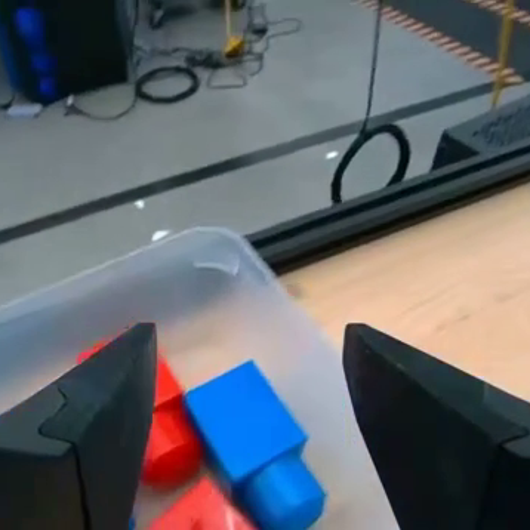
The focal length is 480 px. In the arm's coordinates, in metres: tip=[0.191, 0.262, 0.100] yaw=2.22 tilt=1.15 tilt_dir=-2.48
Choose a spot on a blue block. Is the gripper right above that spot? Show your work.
Blue block: at (243, 419)
Going straight down, the gripper lands at: (240, 479)
Offset right in the picture: about 0.002 m
Offset up in the picture: about 0.020 m
Picture right, in the arm's axes = (cos(yaw), sin(yaw)) = (cos(2.22), sin(2.22)) = (-0.605, 0.797)
Picture up, in the arm's axes = (-sin(yaw), cos(yaw)) = (-0.797, -0.605)
Move = offset right * picture right + offset up * picture up = 0.002 * (-0.605, 0.797) + 0.020 * (-0.797, -0.605) = (-0.017, -0.011) m
Target = tip + move = (0.191, 0.262) + (-0.017, -0.011) = (0.174, 0.251) m
Distance to move = sqrt((-0.017)^2 + (-0.011)^2) = 0.02025 m
Lined up (within 0.02 m)? 0.02025 >= 0.02, so no
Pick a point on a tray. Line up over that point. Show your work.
Tray: at (215, 264)
Going straight down, the gripper lands at: (240, 479)
Offset right in the picture: about -0.007 m
Offset up in the picture: about 0.082 m
Picture right, in the arm's axes = (cos(yaw), sin(yaw)) = (cos(2.22), sin(2.22)) = (-0.605, 0.797)
Picture up, in the arm's axes = (-sin(yaw), cos(yaw)) = (-0.797, -0.605)
Move = offset right * picture right + offset up * picture up = -0.007 * (-0.605, 0.797) + 0.082 * (-0.797, -0.605) = (-0.061, -0.055) m
Target = tip + move = (0.191, 0.262) + (-0.061, -0.055) = (0.130, 0.207) m
Distance to move = sqrt((-0.061)^2 + (-0.055)^2) = 0.082 m
Lined up to begin with (within 0.02 m)? 0.082 >= 0.02, so no
